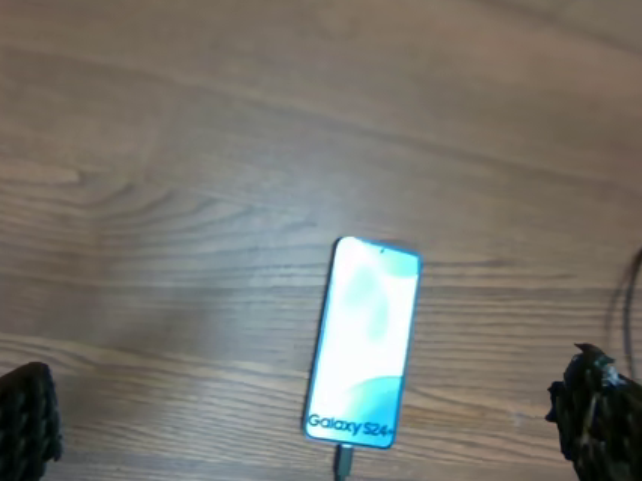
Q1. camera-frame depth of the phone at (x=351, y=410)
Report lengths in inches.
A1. 14.9 in

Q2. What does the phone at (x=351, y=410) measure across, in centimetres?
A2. 7.4 cm

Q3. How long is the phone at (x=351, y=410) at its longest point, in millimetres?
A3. 156 mm

